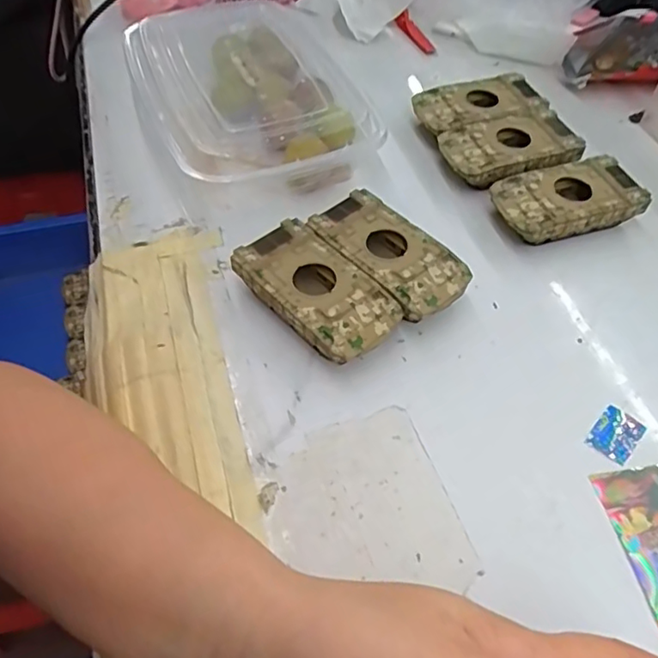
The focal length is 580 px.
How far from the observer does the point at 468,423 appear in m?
0.305

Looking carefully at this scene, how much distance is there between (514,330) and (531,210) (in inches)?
3.27

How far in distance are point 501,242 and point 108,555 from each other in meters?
0.297

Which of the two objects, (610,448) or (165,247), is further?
(165,247)

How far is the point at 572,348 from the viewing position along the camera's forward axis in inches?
13.15

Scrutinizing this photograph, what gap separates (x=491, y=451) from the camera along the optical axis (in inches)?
11.68

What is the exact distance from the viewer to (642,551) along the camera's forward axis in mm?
264

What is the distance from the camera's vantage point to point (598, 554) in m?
0.264

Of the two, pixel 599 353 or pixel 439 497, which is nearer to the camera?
pixel 439 497

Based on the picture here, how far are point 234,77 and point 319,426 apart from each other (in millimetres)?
271

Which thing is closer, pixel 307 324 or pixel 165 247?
pixel 307 324

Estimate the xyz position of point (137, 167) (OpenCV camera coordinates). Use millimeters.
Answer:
(-132, -112, 401)

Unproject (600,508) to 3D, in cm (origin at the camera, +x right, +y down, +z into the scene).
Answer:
(12.9, 8.6, 27.8)

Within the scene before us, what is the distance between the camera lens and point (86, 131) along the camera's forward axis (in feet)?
1.472

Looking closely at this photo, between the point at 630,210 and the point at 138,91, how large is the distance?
0.362 m

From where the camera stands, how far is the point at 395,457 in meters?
0.289

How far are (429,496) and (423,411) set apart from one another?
1.82 inches

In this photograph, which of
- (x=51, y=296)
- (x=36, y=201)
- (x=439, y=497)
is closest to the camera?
(x=439, y=497)

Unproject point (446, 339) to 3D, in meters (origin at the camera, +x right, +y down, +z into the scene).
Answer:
(0.067, 0.006, 0.334)

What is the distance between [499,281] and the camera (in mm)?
361

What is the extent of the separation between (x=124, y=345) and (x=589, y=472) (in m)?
0.252

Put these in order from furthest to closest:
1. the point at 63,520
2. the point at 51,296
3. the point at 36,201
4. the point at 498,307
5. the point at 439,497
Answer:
1. the point at 36,201
2. the point at 51,296
3. the point at 498,307
4. the point at 439,497
5. the point at 63,520

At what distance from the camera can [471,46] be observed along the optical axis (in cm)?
54.4
